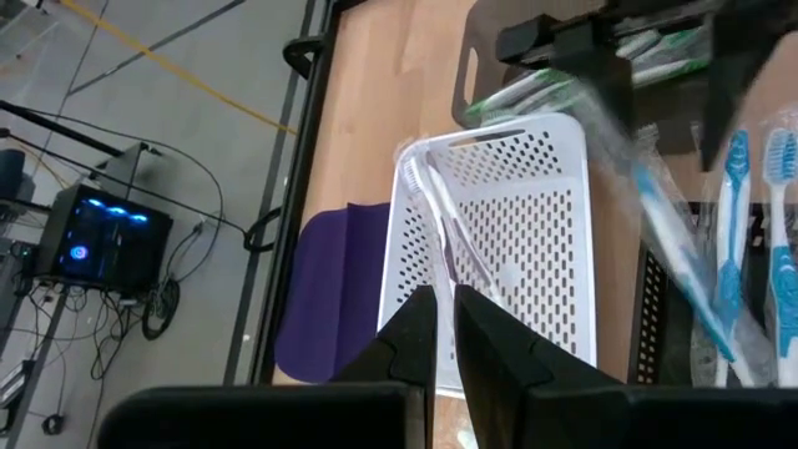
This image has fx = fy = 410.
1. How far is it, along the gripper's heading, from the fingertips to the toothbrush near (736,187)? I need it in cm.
about 12.8 centimetres
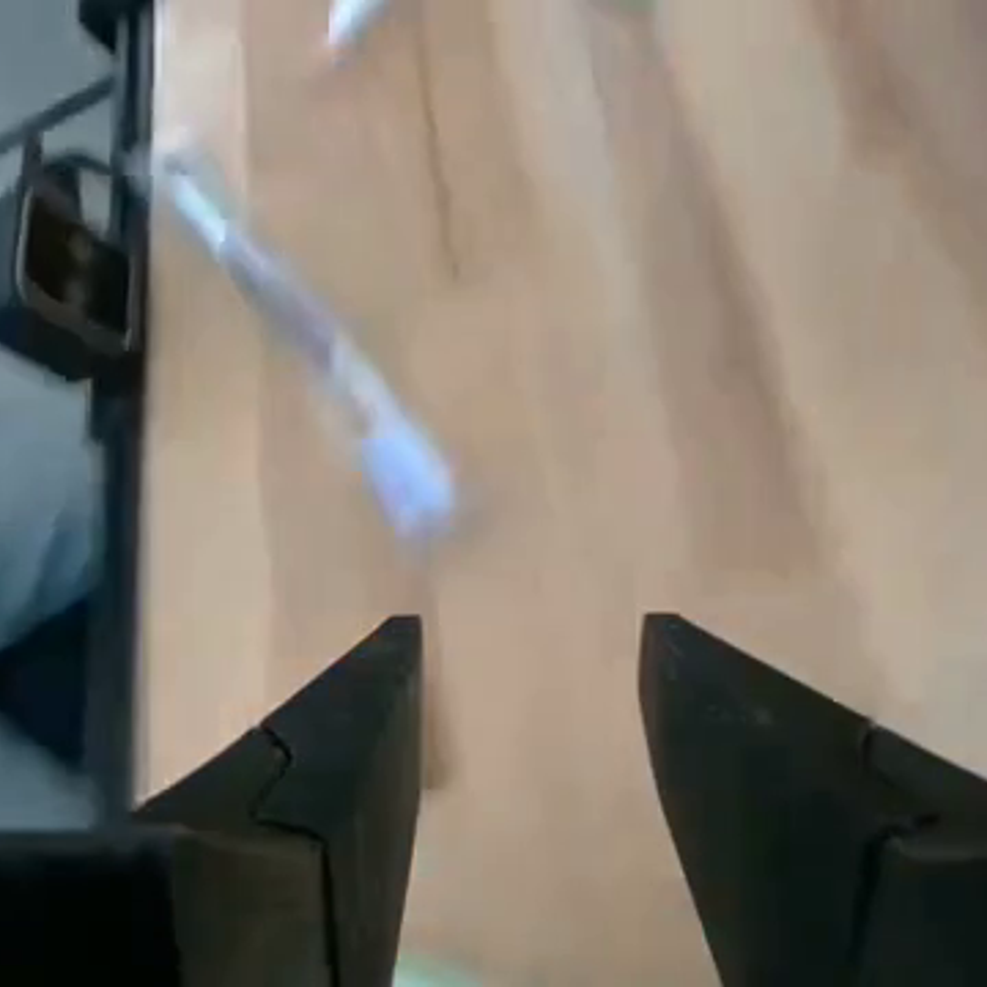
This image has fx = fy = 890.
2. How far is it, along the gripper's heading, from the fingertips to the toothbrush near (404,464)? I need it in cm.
about 11.5 centimetres
